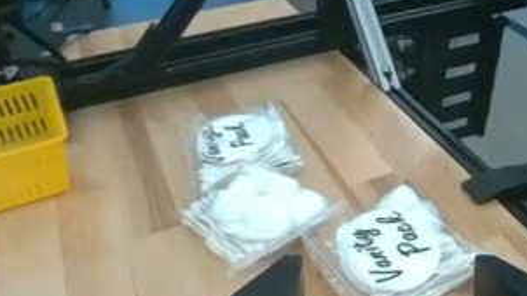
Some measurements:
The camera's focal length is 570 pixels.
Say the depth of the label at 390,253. About 37.2 cm.
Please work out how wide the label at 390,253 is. About 6.6 cm.
